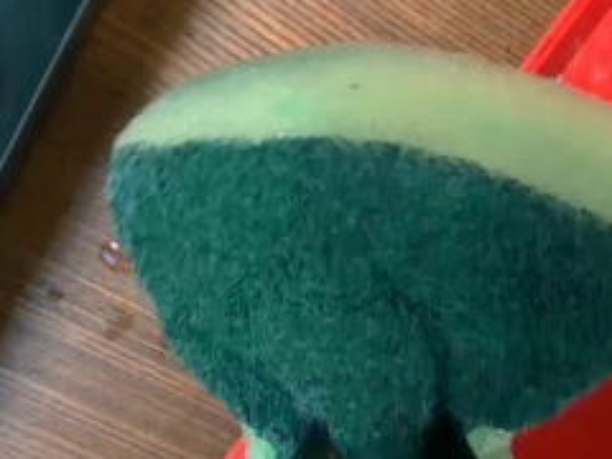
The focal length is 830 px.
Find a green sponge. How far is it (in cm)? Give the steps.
Location: (401, 212)
Opposite edges: (110, 176), (589, 386)
Apparent size = √((589 - 110)² + (386 - 176)²) = 523 px
Physical size ≈ 5.8 cm
Distance = focal length × physical size / apparent size = 830 × 5.8 / 523 = 9.2 cm
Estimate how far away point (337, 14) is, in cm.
23.3
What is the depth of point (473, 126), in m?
0.088
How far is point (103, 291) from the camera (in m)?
0.242
